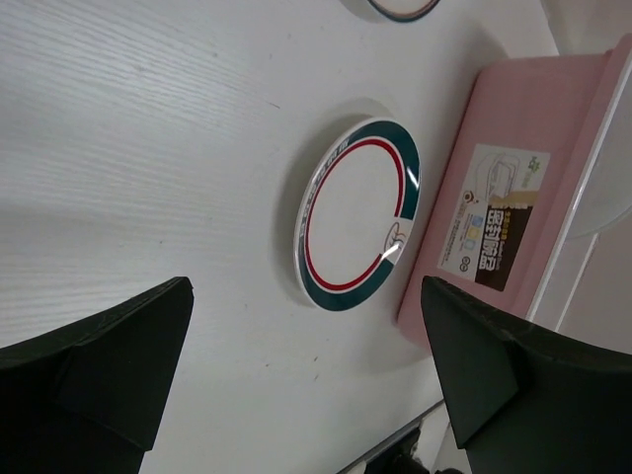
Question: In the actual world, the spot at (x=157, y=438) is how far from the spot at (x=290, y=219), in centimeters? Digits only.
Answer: 18.5

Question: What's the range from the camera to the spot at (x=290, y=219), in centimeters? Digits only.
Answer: 30.0

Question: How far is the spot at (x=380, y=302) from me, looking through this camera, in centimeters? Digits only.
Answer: 45.8

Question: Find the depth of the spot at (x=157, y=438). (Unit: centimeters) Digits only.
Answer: 27.3

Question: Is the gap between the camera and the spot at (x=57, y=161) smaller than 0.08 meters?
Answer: No

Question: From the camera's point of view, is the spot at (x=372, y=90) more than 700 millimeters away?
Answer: No

